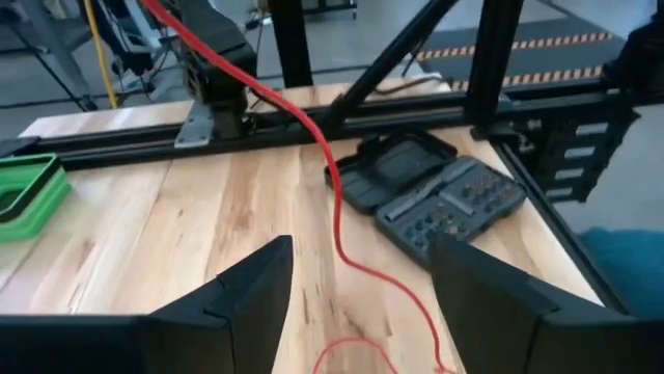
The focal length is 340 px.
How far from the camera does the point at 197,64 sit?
15.94 inches

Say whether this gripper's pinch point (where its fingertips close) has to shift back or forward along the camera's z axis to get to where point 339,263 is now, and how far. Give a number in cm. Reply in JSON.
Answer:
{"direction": "forward", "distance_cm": 23.2}

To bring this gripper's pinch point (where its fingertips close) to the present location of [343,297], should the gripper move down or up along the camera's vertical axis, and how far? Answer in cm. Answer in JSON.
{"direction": "down", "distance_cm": 8.1}

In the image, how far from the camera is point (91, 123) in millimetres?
590

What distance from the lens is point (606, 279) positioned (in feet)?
0.998

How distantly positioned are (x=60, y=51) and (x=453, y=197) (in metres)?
2.669

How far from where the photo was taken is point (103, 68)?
0.847 metres

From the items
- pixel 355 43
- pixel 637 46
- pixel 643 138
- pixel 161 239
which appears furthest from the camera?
pixel 355 43

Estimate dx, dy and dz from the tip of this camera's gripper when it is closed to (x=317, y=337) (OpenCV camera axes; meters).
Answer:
(-0.025, 0.107, 0.179)

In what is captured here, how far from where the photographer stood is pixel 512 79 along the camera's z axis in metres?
2.035

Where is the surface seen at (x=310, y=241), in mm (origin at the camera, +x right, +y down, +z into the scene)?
(-26, 55, 364)

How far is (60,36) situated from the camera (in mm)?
2063

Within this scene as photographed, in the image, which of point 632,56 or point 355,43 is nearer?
point 632,56

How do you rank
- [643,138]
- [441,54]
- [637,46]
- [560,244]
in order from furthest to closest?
[441,54] → [643,138] → [637,46] → [560,244]

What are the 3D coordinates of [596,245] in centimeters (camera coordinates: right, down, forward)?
(32.4, 6.9, 41.3)

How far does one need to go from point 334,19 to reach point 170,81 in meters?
1.738

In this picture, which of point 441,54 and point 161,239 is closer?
point 161,239

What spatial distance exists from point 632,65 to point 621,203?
3.687 feet

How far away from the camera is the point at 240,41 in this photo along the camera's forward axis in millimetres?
410

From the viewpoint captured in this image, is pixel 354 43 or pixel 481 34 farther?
pixel 354 43

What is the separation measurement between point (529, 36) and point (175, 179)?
9.383 feet

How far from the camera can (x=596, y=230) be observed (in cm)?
43.9

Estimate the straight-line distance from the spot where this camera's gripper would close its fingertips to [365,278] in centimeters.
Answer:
22.7

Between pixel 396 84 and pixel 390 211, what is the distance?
320mm

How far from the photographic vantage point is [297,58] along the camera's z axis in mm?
856

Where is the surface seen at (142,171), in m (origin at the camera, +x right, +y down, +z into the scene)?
(-0.276, -0.026, 0.480)

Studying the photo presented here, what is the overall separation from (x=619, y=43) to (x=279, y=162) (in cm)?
290.1
